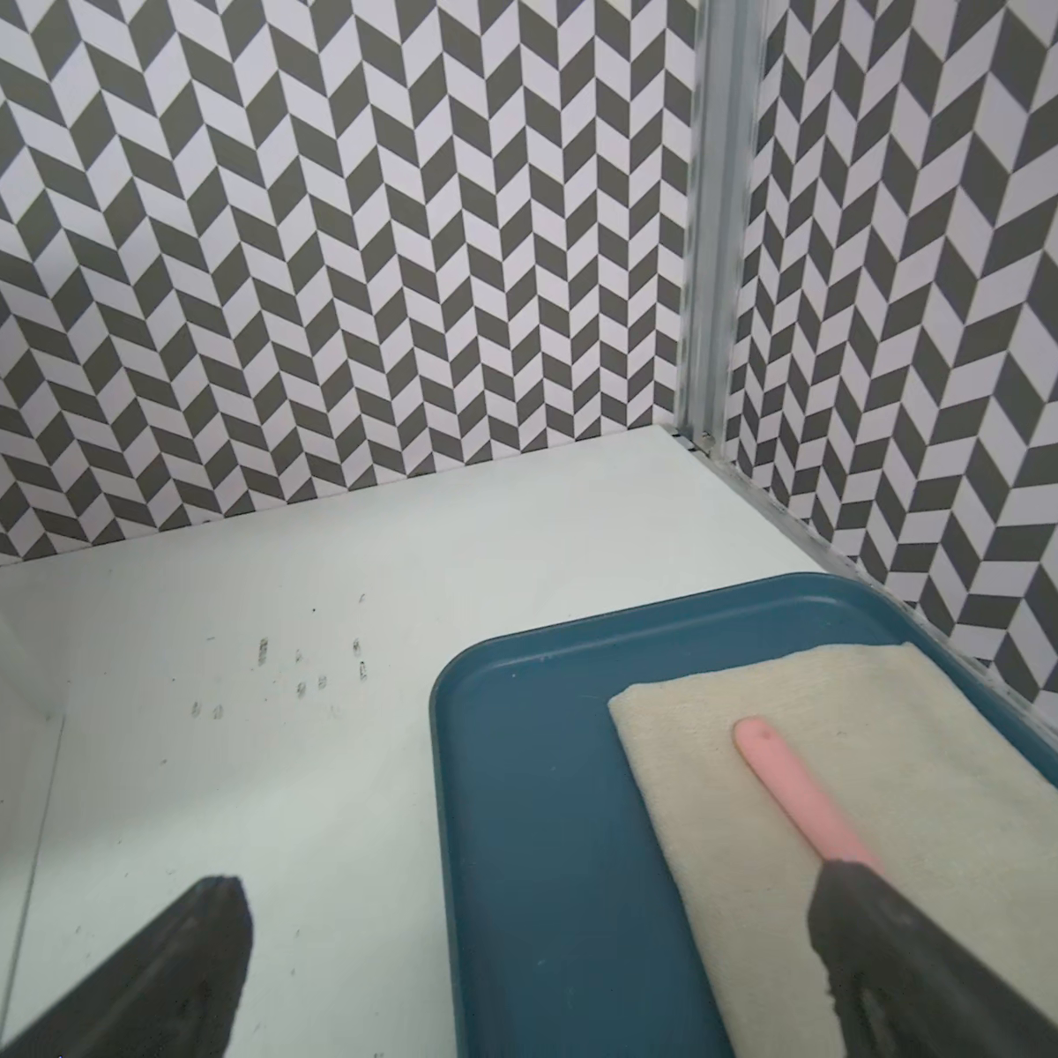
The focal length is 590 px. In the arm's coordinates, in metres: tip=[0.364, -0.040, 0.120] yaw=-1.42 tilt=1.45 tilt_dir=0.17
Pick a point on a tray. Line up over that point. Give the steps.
Tray: pixel (527, 824)
Where the gripper would land: below the image
Gap right in the image ≈ -0.002 m
Gap up in the image ≈ 0.087 m
Image right, in the arm's axes = (cos(yaw), sin(yaw)) = (cos(-1.42), sin(-1.42)) = (0.150, -0.989)
Image up, in the arm's axes = (-sin(yaw), cos(yaw)) = (0.989, 0.150)
Move = gap right × image right + gap up × image up = -0.002 × (0.150, -0.989) + 0.087 × (0.989, 0.150) = (0.086, 0.015) m
Target = tip + move = (0.364, -0.040) + (0.086, 0.015) = (0.450, -0.025) m
Length of the move = √(0.086² + 0.015²) = 0.087 m
Lined up to begin with (within 0.02 m)? 0.087 ≥ 0.02, so no
